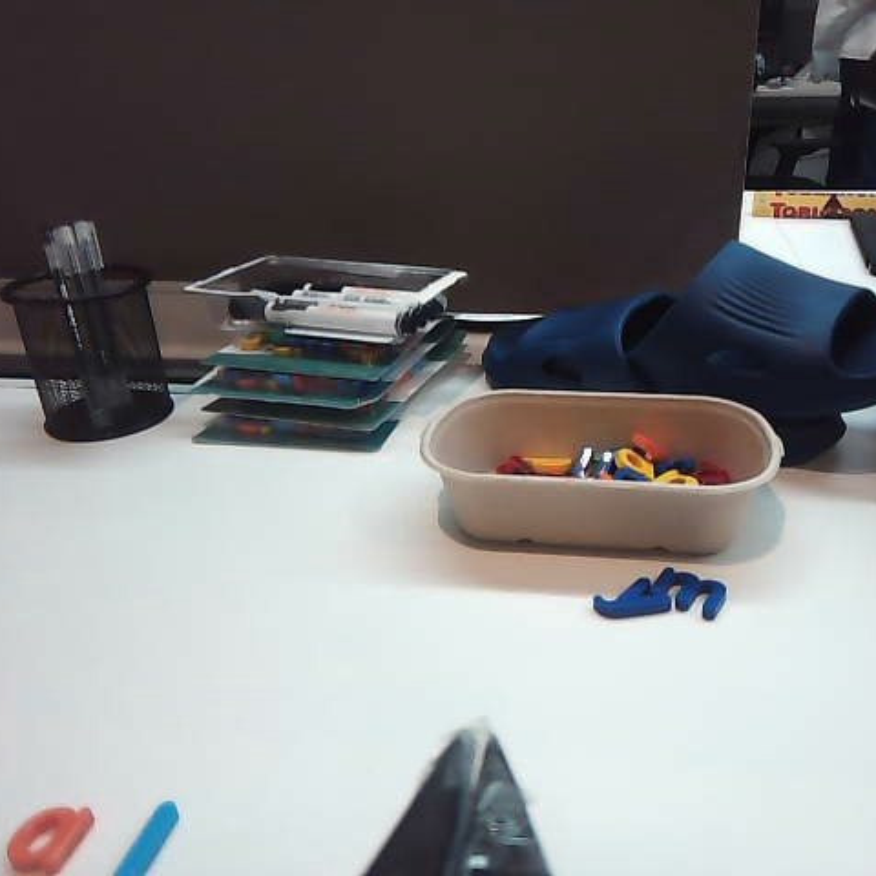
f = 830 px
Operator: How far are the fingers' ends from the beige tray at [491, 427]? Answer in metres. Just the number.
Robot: 0.411
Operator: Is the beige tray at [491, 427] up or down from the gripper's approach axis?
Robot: down
